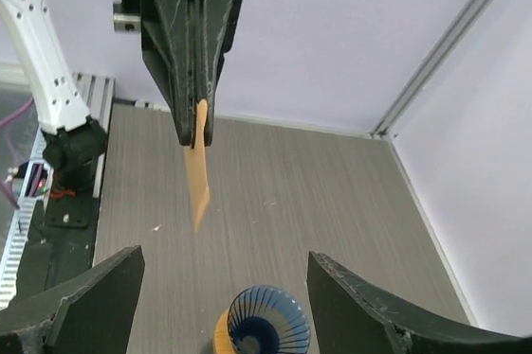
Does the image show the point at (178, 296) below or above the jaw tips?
The point at (178, 296) appears below the jaw tips in the image.
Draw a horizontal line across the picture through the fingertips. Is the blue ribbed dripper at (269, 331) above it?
No.
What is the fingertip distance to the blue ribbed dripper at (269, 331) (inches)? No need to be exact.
About 13 in straight-line.
